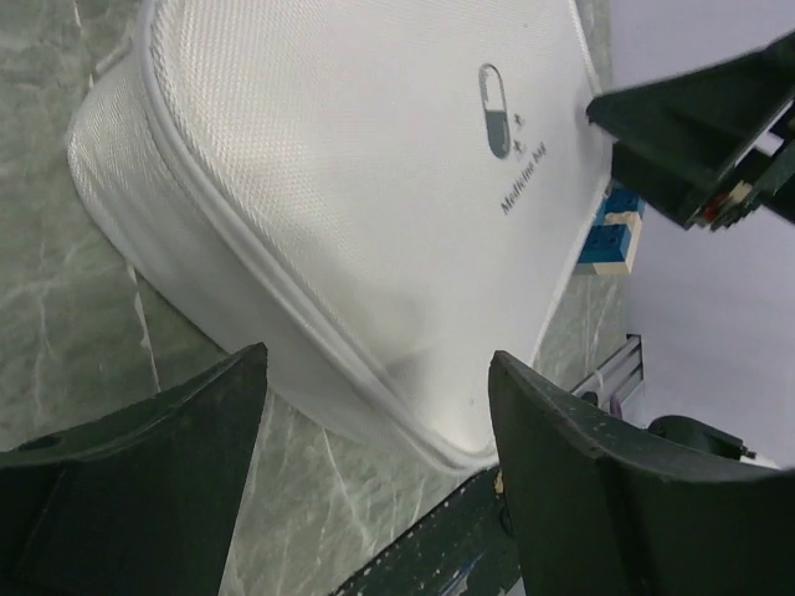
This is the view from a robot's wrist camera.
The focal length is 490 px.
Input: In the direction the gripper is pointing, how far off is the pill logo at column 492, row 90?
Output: 0.125m.
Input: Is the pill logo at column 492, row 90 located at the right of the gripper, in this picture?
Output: Yes.
